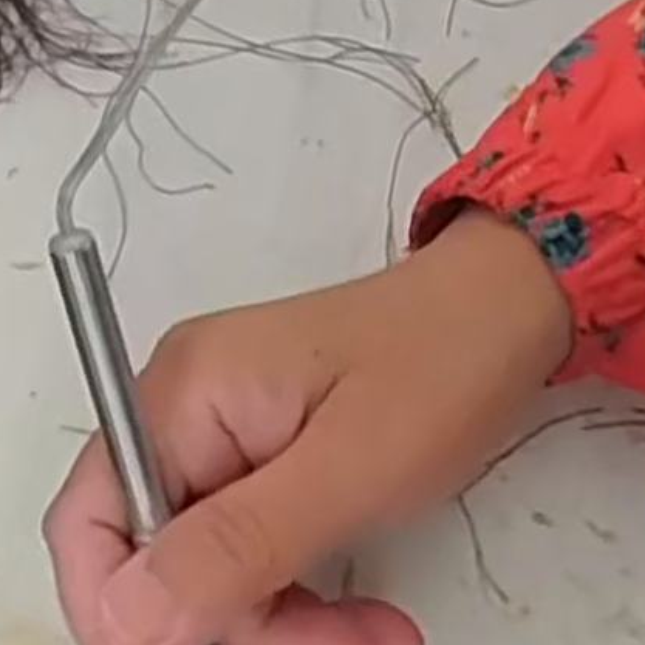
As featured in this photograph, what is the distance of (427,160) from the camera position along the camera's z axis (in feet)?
1.242

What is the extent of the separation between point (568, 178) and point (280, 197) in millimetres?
112

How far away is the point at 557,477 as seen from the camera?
336 millimetres

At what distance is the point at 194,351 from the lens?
247 mm

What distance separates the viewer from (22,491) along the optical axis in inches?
12.92

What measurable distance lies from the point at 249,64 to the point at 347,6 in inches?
1.53

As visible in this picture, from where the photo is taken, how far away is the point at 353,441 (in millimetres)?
243

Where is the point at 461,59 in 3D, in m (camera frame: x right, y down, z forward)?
(0.047, -0.088, 0.396)

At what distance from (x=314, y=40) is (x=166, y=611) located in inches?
8.65

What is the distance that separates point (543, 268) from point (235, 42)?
159mm

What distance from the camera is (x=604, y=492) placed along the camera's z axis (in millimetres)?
335

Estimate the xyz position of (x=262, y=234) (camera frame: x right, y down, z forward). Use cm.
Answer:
(-1.9, -2.7, 36.9)

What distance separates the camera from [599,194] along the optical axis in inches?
11.28

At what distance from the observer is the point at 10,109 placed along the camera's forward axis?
374 millimetres

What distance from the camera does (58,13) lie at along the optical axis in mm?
387

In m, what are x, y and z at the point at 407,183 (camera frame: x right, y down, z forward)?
(0.027, -0.044, 0.374)
